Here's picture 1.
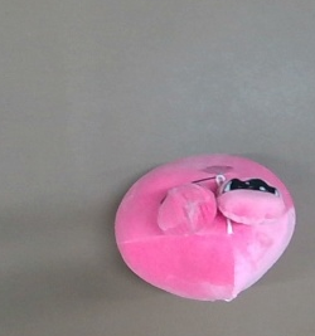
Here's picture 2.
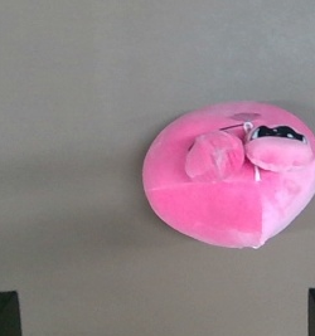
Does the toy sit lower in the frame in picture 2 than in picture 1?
no

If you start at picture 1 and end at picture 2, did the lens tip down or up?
down

